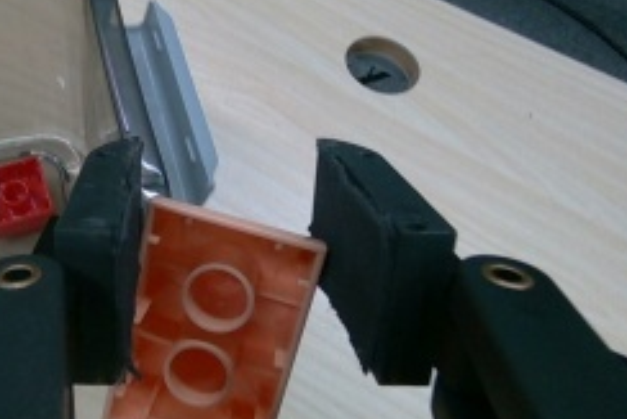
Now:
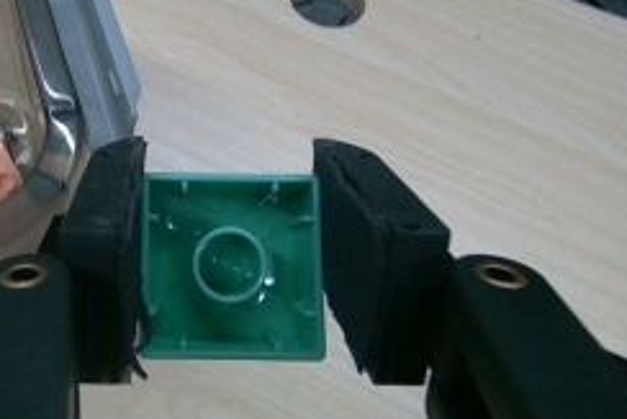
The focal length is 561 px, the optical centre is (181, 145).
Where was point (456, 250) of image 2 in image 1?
hidden
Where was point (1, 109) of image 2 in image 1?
[56, 147]
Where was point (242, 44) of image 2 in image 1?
[296, 103]
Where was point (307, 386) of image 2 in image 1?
out of view
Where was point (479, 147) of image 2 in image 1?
[526, 228]
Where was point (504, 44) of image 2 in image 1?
[556, 124]
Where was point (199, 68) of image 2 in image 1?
[252, 123]
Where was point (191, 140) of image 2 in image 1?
[241, 196]
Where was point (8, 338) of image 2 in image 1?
on the gripper
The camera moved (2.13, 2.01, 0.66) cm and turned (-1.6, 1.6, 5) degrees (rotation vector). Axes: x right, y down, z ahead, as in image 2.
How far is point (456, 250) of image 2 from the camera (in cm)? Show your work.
Match in image 1: hidden, so can't triangulate
Depth ≈ 28.2 cm
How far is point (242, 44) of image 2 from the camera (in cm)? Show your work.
Match in image 1: (296, 103)
Lens distortion: small
With the camera's turn undone = (296, 103) rotated by (1.6, -1.6, -5) degrees = (275, 78)
Disparity in y = 78 - 44 = 34 px
Pixels from centre = 78 - 145 = -67 px
Depth = (focal length * move down - pixels from centre * move ahead) / disparity = (561 * 2.01 - (-67) * 0.66) / 34 = (1127.61 - (-44.22)) / 34 = 1171.83 / 34 = 34.5 cm
